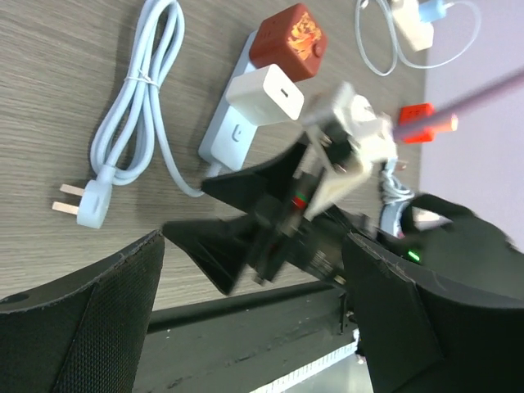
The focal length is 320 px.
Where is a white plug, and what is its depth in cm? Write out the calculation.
Location: (264, 96)
Edge pixels: (235, 108), (297, 87)
Span in pixels = √((297 − 235)² + (108 − 87)²) = 65 px
Actual span ≈ 6.6 cm
Distance from the camera = focal length × actual span / span in pixels = 320 × 6.6 / 65 = 32.5 cm
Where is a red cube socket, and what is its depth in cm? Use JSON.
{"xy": [290, 41], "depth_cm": 30.6}
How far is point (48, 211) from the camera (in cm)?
24.5
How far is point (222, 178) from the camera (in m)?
0.297
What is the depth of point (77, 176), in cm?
25.9
